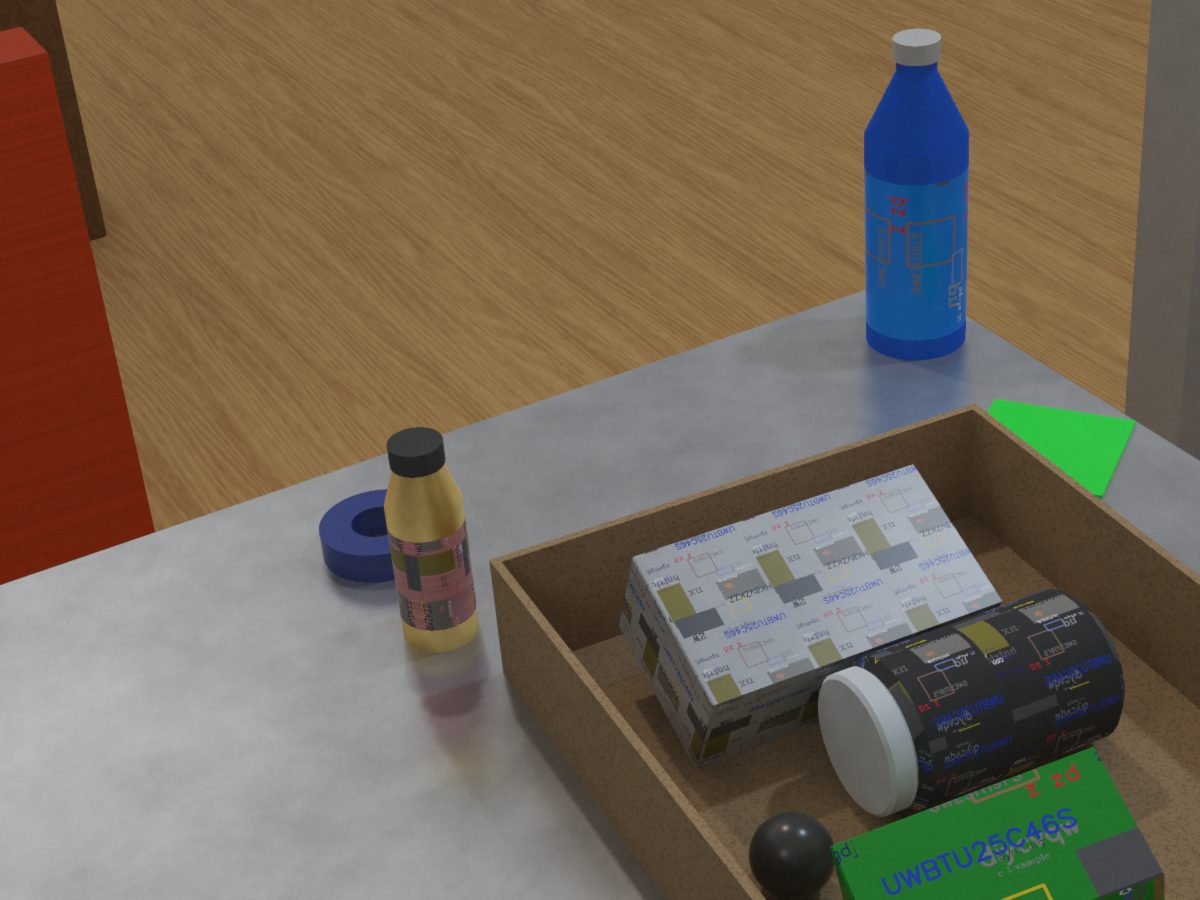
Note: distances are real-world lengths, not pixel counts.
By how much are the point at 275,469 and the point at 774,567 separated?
6.953 ft

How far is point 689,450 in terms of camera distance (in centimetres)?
132.0

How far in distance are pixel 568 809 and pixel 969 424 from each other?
13.14 inches

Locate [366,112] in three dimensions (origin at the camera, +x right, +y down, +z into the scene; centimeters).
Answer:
(-47.0, -67.9, 424.4)

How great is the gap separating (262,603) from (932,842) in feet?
1.620

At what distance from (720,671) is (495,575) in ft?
0.473

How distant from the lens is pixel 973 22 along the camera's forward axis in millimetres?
4414

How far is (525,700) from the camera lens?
1.114 meters

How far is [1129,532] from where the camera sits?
3.544ft

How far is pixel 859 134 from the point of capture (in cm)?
396.9

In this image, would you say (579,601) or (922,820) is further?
(579,601)

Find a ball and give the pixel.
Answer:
(791,855)

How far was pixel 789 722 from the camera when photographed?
1.062 m

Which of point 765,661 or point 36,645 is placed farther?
point 36,645

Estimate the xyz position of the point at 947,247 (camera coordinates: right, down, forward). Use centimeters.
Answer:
(22.3, -13.0, 135.5)

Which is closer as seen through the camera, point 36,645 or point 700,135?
point 36,645

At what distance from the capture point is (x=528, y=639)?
1075 mm

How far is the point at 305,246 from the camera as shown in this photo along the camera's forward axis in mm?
3736
